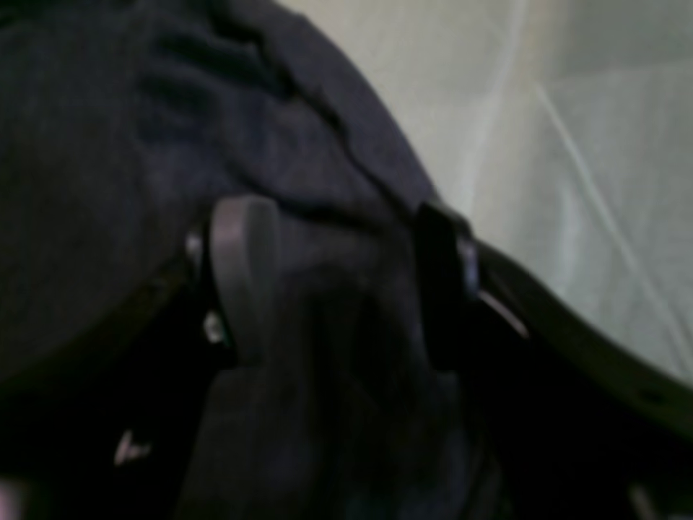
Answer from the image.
Point <652, 253> lies at roughly 13 centimeters from the camera.
Seen from the camera, point <642, 119> lies at a depth of 14 centimeters.
Point <494, 139> is at a depth of 15 centimeters.
In the depth comparison of point <523, 208> and point <534, 307>, the closer one is point <534, 307>.
The estimated distance from point <534, 307> to point <675, 165> is 11 centimeters.
The distance between the camera and point <675, 165> comes out to 14 centimeters.
Point <472, 184> appears at a camera distance of 14 centimeters.
